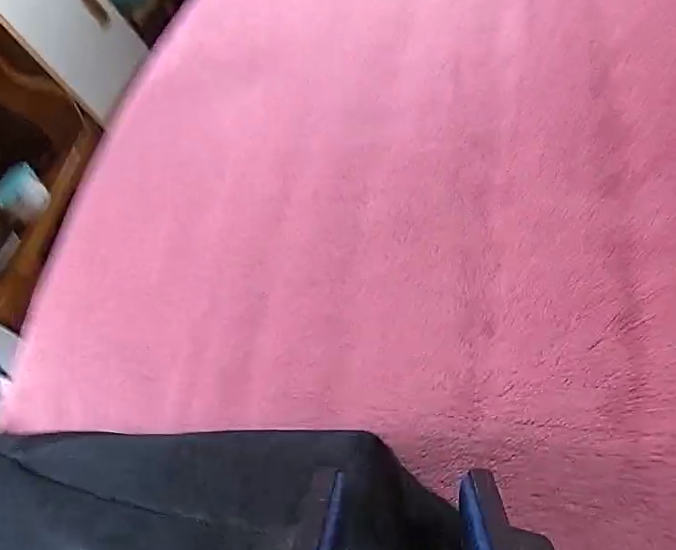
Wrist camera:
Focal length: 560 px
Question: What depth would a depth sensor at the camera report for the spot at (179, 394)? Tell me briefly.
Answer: I'd estimate 20.9 centimeters.

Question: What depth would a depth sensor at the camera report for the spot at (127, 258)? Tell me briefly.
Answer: I'd estimate 27.3 centimeters.

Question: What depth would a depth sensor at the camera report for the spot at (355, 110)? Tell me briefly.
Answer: I'd estimate 24.9 centimeters.

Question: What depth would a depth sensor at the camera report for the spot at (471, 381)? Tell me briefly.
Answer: I'd estimate 16.1 centimeters.

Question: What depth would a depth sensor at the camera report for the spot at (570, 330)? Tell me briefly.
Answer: I'd estimate 15.6 centimeters.

